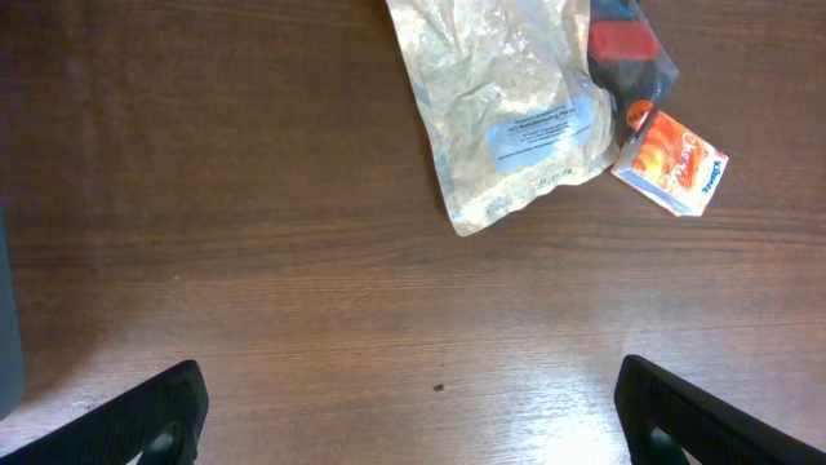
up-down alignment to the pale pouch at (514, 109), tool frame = Up by 2.3 cm
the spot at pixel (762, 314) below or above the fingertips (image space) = Above
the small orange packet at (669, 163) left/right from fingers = Right by 18.9 cm
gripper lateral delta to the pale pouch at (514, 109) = Right by 6.8 cm
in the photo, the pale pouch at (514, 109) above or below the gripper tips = Above
